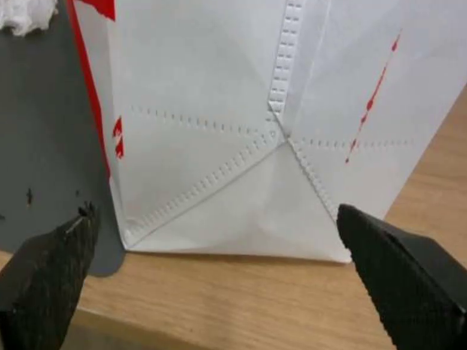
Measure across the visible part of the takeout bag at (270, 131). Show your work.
Physical size ≈ 21.2 cm
Edges: (104, 131), (436, 131)
Size in the image = 436 − 104 = 332 px
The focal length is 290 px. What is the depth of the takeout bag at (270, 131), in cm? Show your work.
Depth = focal length × physical size / size in the image = 290 × 21.2 / 332 = 18.5 cm
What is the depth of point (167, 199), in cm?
20.6
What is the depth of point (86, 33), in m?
0.169
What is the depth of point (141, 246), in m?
0.232
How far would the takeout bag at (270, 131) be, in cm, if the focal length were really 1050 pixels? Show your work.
Depth = focal length × physical size / size in the image = 1050 × 21.2 / 332 = 67.0 cm
